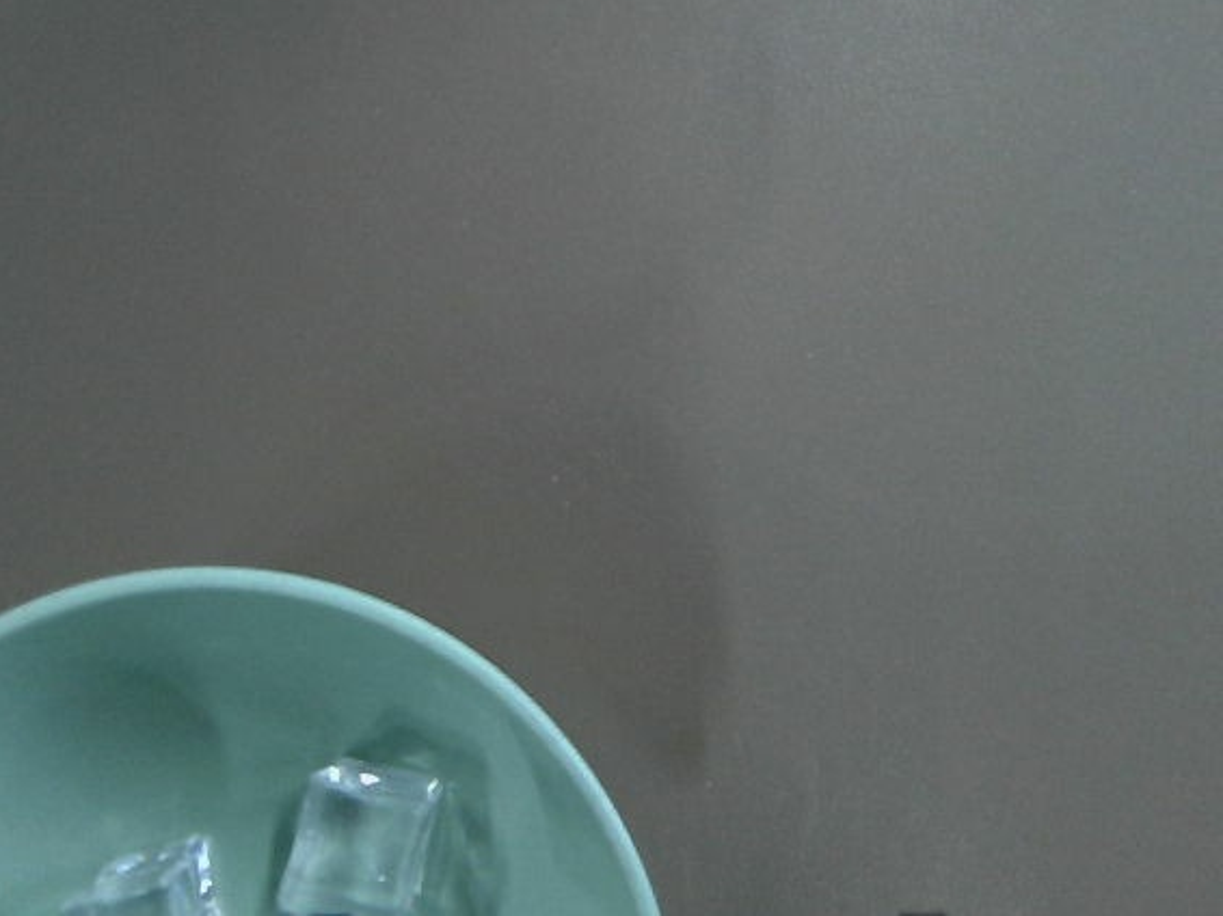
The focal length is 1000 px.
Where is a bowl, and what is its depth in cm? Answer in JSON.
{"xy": [145, 709], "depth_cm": 18.3}
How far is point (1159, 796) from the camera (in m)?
0.199
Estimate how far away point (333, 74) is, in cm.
21.3
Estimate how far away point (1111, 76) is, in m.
0.214
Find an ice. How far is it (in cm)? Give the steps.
Location: (366, 824)
Edge pixels: (297, 831), (425, 860)
Size in pixels = √((425 - 297)² + (860 - 831)²) = 131 px
Actual size ≈ 2.5 cm
Distance from the camera = focal length · actual size / size in pixels = 1000 · 2.5 / 131 = 19.1 cm
